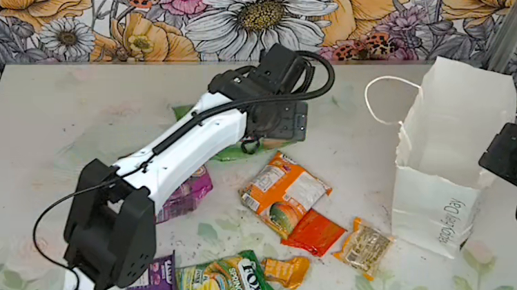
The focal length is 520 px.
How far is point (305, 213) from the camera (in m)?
0.965
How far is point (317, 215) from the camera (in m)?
0.976
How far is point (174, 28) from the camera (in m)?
1.188
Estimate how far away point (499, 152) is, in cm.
66.3
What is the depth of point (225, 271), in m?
0.882
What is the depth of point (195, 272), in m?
0.884
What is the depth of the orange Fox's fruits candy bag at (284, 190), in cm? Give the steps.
Physical size ≈ 11.9 cm
Edges: (261, 168), (306, 213)
Size in the image = √((306 - 261)² + (213 - 168)²) = 64 px
Depth = focal length × physical size / size in the image = 520 × 11.9 / 64 = 96.7 cm
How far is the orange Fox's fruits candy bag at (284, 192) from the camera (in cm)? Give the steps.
Physical size ≈ 12.6 cm
Edges: (262, 215), (307, 170)
Size in the image = √((307 - 262)² + (215 - 170)²) = 64 px
Depth = focal length × physical size / size in the image = 520 × 12.6 / 64 = 102.4 cm
